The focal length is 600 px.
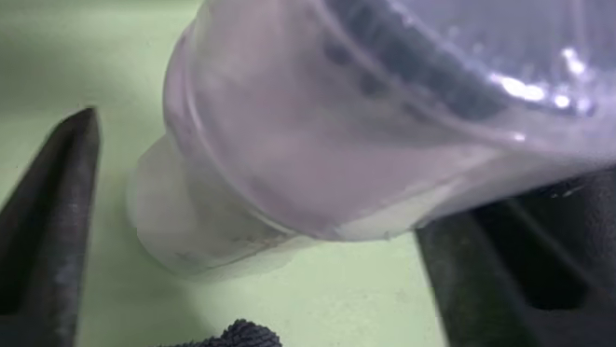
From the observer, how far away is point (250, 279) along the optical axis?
0.182m

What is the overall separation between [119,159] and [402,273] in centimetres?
9.6

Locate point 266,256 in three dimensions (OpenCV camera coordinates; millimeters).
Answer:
(-14, 25, 186)

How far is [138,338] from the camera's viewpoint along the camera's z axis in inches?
6.60

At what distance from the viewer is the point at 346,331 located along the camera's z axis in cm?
18.8

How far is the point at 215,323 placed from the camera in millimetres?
176

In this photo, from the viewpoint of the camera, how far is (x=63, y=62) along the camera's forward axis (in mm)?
180

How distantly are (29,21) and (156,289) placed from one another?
9.3 cm

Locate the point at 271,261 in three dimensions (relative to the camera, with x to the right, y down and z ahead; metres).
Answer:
(-0.012, 0.027, 0.186)

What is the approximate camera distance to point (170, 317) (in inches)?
6.78

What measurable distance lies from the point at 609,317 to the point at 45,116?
15.1cm

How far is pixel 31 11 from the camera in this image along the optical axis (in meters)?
0.176

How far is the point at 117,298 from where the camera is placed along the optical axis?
0.552 feet

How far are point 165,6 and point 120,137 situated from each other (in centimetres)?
4.8

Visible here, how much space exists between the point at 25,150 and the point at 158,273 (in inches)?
2.15

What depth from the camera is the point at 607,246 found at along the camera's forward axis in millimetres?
179

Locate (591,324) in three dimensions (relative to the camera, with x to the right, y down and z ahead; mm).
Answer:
(37, 20, 90)

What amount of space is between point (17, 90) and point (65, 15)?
2.9 cm
